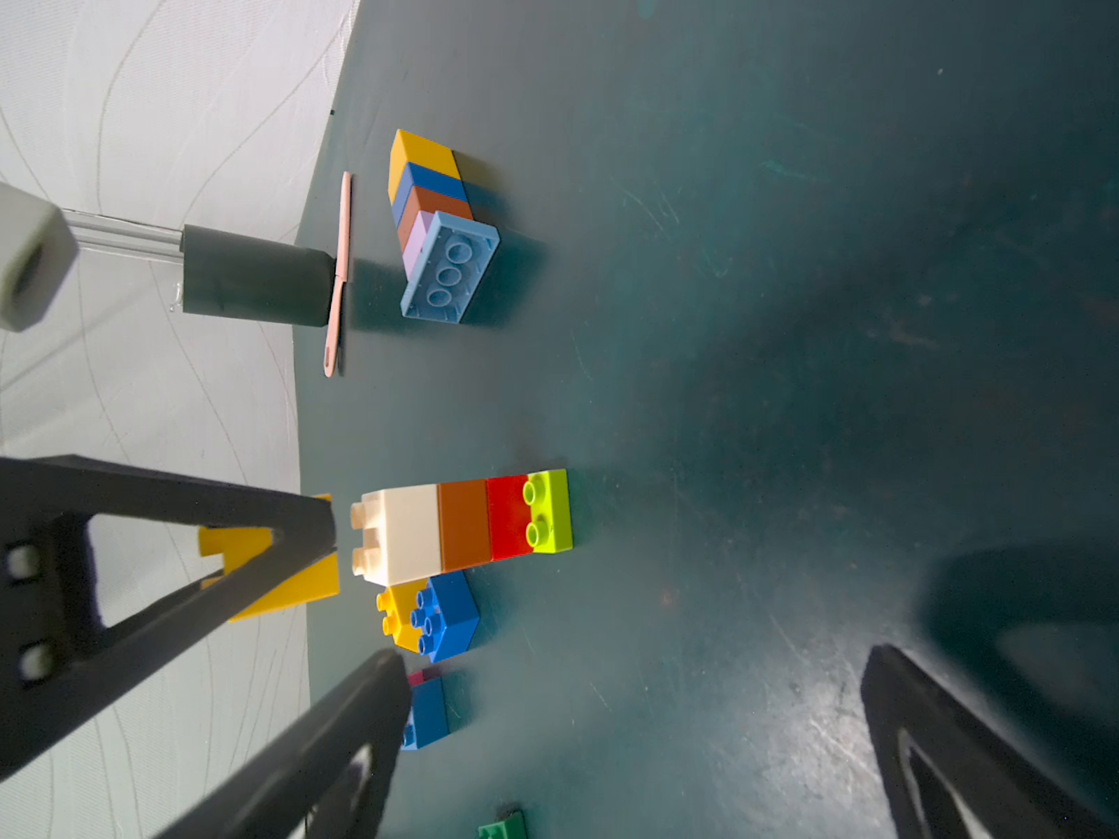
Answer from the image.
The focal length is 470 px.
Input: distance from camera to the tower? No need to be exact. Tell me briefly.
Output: 19 cm or so.
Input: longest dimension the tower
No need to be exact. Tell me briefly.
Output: Roughly 8 cm.
